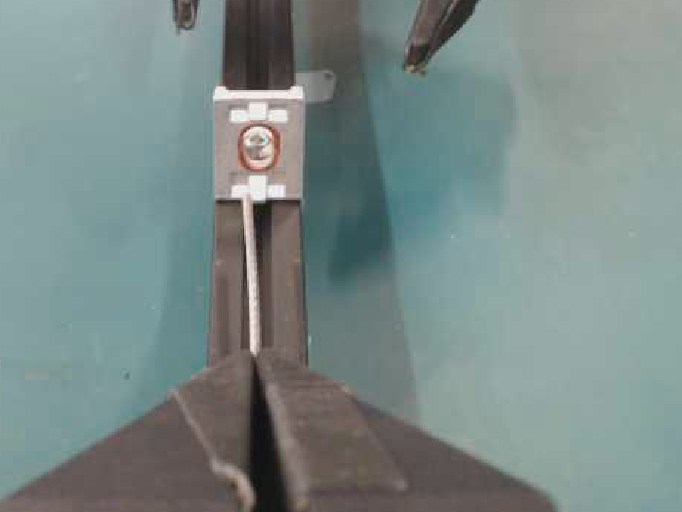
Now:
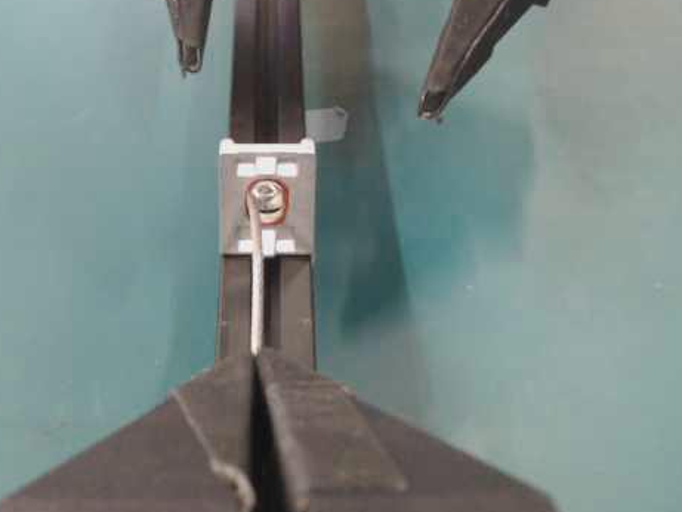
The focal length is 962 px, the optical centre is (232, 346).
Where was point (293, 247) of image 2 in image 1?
[284, 192]
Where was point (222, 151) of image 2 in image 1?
[215, 98]
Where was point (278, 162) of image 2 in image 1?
[269, 107]
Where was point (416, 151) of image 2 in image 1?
[402, 110]
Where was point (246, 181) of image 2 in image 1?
[238, 126]
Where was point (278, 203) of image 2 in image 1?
[269, 150]
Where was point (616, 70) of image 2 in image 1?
[596, 33]
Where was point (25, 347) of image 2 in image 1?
[27, 294]
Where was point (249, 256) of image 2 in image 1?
[240, 201]
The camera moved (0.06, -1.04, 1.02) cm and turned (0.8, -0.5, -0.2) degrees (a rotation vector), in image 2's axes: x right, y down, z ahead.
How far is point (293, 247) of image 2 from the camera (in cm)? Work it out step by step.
Same point in image 1: (284, 192)
Lens distortion: small
Without the rotation = (284, 192) rotated by (-0.8, 0.5, 0.2) degrees = (293, 206)
Shift in y = 206 - 247 = -41 px
Pixels from centre = 206 - 346 = -140 px
Depth = (focal length × move down - pixels from centre × move ahead) / shift = (962 × (-1.04) - (-140) × 1.02) / (-41) = (-1000.48 - (-142.8)) / (-41) = -857.68 / (-41) = 20.9 cm
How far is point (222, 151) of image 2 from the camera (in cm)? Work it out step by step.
Same point in image 1: (215, 98)
Lens distortion: small
Without the rotation = (215, 98) rotated by (-0.8, 0.5, 0.2) degrees = (224, 112)
Shift in y = 112 - 151 = -39 px
Pixels from centre = 112 - 346 = -234 px
Depth = (focal length × move down - pixels from centre × move ahead) / shift = (962 × (-1.04) - (-234) × 1.02) / (-39) = (-1000.48 - (-238.68)) / (-39) = -761.8 / (-39) = 19.5 cm
